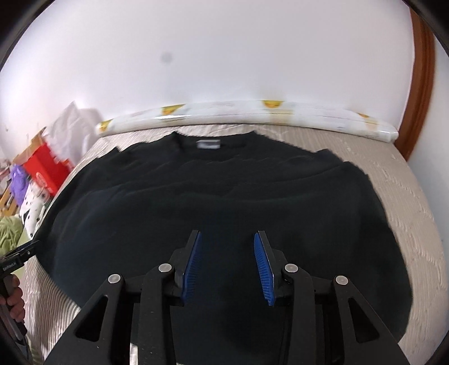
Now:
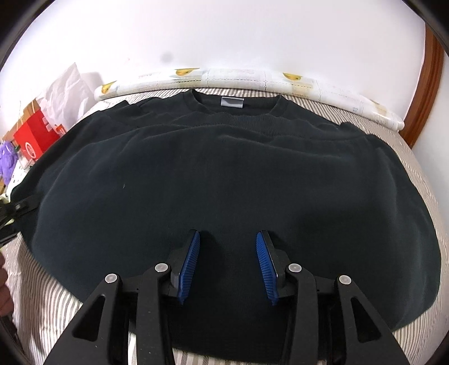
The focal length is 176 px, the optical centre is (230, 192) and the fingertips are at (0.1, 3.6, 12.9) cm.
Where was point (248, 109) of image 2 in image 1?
[223, 151]
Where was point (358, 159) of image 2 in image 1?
[330, 194]
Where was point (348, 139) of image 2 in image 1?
[320, 173]
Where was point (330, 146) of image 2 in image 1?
[298, 186]
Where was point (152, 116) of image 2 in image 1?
[139, 165]
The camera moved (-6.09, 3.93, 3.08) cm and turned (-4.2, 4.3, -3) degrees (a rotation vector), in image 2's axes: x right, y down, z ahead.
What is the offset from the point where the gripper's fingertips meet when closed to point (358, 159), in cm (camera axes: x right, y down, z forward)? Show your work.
Same point in image 1: (330, 194)
Lens distortion: too large to triangulate
Depth by eye ≈ 16.3 cm
Right of the camera ≈ 15.0 cm
Down from the camera ≈ -3.9 cm
Offset = (right, down, depth) − fingertips = (15.0, -3.9, 16.3) − (0.1, 3.6, 12.9) = (14.9, -7.5, 3.4) cm
Between the fingers? no
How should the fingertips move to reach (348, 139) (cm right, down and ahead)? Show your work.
Same point in image 1: (320, 173)
Lens distortion: too large to triangulate
Depth by eye ≈ 19.1 cm
Right of the camera ≈ 15.9 cm
Down from the camera ≈ -7.2 cm
Offset = (right, down, depth) − fingertips = (15.9, -7.2, 19.1) − (0.1, 3.6, 12.9) = (15.8, -10.8, 6.2) cm
Between the fingers? no
